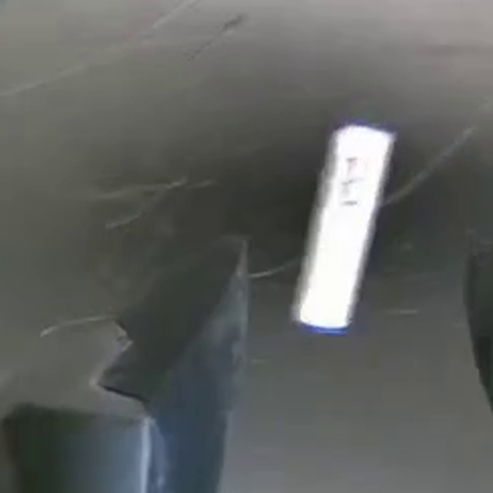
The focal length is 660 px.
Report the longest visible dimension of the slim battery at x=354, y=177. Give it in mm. 43 millimetres.
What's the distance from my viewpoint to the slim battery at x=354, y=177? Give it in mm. 131 millimetres.
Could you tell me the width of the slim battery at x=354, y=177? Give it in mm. 13 millimetres.
